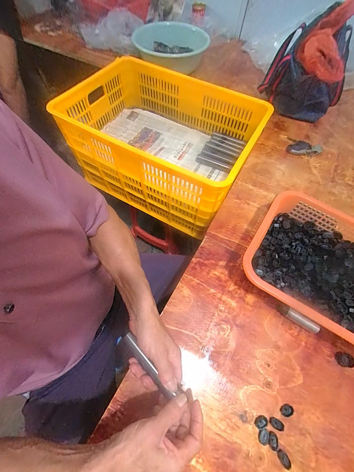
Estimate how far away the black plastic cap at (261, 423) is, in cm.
34.0
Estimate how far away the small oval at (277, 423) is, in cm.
34.0
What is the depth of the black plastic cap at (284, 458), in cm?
31.6
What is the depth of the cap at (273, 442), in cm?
32.5
